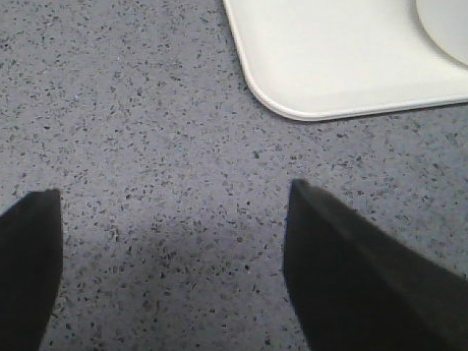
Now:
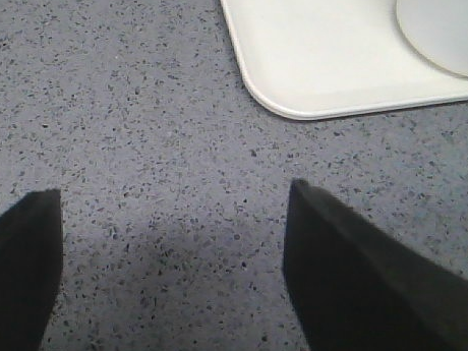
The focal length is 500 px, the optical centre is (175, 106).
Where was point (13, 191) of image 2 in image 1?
[15, 193]
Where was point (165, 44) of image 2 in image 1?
[167, 45]
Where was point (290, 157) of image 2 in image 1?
[293, 159]
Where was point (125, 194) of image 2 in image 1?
[127, 196]
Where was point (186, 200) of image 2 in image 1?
[189, 203]
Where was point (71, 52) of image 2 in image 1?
[73, 53]
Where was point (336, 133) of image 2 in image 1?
[339, 135]
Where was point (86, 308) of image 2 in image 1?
[89, 311]
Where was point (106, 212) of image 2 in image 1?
[108, 214]
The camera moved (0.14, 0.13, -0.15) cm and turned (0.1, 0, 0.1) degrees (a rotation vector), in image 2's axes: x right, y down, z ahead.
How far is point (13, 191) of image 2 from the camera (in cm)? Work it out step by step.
Same point in image 1: (15, 193)
Lens distortion: small
With the camera's turn undone = (15, 193) rotated by (-0.1, 0, -0.1) degrees = (15, 194)
Parallax in y = 194 - 191 = 3 px, too small to triangulate
Estimated depth ≈ 25.4 cm
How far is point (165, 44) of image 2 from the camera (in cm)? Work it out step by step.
Same point in image 1: (167, 45)
Lens distortion: small
With the camera's turn undone = (167, 45) rotated by (-0.1, 0, -0.1) degrees = (167, 46)
Parallax in x = 167 - 165 = 2 px, too small to triangulate
Estimated depth ≈ 30.7 cm
